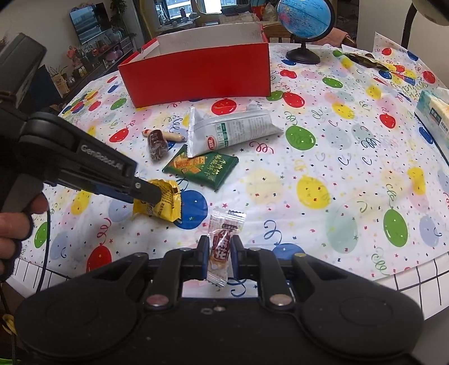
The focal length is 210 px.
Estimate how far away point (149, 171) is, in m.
0.273
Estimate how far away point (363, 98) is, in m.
0.315
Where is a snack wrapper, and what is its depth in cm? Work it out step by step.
Position in the image: (225, 223)
Opposite edges: (209, 281), (229, 210)
Apparent size = √((229 - 209)² + (281 - 210)²) = 74 px
Real size ≈ 5.2 cm
Distance from the camera = focal length × real size / apparent size = 210 × 5.2 / 74 = 14.8 cm
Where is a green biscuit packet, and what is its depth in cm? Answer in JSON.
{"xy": [209, 169], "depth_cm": 24.3}
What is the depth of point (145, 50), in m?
0.378
